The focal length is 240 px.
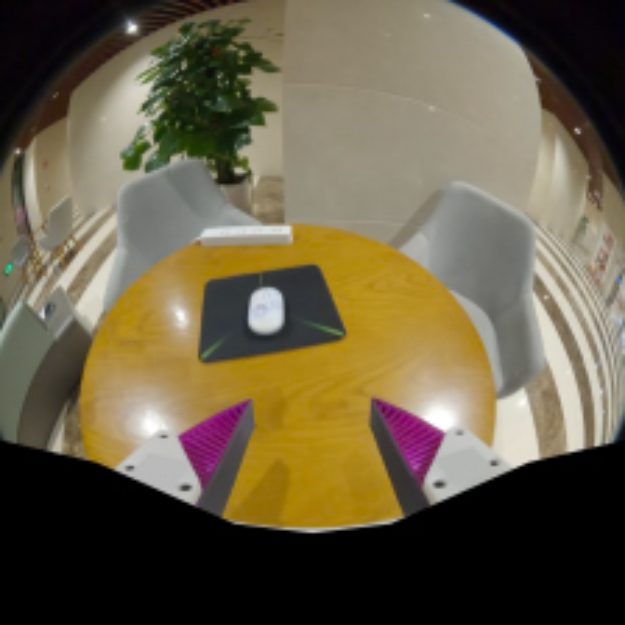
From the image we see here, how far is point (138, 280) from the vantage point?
0.49 m

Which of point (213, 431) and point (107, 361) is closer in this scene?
point (213, 431)

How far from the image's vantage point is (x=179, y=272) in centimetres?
50.9

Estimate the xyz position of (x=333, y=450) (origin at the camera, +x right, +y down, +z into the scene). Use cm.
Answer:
(2.7, 18.1, 28.2)

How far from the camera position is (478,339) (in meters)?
0.40

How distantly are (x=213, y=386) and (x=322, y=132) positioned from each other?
915 mm

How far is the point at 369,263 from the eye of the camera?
53.9 cm

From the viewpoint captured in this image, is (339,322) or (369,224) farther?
(369,224)

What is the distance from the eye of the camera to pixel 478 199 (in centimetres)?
77.1

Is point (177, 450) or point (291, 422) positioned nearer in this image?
point (177, 450)

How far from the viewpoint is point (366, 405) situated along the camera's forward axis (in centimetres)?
32.4

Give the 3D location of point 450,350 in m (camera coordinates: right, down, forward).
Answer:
(0.248, 0.069, 0.386)

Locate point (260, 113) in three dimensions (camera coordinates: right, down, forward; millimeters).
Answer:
(-280, -1069, 957)

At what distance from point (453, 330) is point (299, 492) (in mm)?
386

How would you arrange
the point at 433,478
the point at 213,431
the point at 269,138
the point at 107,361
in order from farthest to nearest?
1. the point at 269,138
2. the point at 107,361
3. the point at 213,431
4. the point at 433,478

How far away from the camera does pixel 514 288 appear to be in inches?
30.64

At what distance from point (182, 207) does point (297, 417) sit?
3.640 feet

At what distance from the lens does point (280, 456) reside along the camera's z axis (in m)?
0.28

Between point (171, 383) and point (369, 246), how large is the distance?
52.5cm

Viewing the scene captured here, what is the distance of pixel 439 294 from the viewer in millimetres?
481

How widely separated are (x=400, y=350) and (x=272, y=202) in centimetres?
286.3

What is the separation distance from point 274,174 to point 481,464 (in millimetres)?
4186

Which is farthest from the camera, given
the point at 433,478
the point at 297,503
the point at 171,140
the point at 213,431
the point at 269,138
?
the point at 269,138
